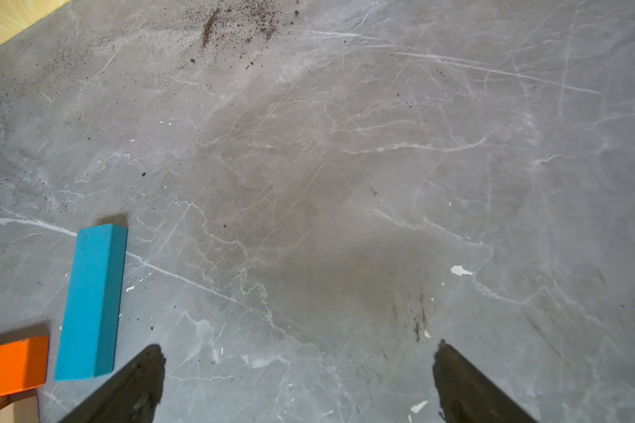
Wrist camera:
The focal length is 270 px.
Quick check: width of the blue block @ column 93, row 300? (in metres) Answer in a sentence. That'd be about 0.035 m.
What's the distance from my viewpoint to the blue block @ column 93, row 300? (in metres) Answer in a sentence. It's roughly 0.180 m from the lens.
